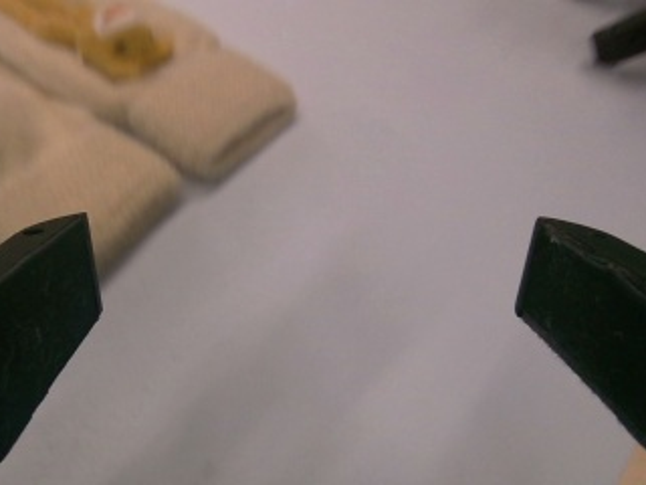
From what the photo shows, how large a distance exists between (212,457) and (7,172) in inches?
5.32

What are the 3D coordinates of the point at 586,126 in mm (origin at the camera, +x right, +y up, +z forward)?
(148, 66, 261)

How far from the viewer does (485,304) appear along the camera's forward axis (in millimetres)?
189

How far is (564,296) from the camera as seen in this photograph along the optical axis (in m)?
0.080

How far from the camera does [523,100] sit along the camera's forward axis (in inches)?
10.42

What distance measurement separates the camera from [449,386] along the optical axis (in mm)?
167

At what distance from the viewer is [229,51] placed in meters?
0.220

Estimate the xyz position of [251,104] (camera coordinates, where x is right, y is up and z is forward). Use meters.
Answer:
(-0.034, 0.065, 0.203)

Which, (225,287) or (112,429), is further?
(225,287)

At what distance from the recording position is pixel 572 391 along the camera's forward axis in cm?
17.4

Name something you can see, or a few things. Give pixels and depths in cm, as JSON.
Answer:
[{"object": "cream gloves", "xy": [53, 152], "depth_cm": 17.7}]

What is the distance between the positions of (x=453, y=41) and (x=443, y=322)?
0.633 feet

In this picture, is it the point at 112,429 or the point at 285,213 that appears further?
the point at 285,213

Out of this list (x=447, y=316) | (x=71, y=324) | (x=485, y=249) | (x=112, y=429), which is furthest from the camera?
(x=485, y=249)

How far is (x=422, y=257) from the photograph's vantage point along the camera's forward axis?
197 millimetres

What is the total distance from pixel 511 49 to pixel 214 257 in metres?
0.236

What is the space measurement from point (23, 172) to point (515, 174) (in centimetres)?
22.8

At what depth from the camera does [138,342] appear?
0.158 m
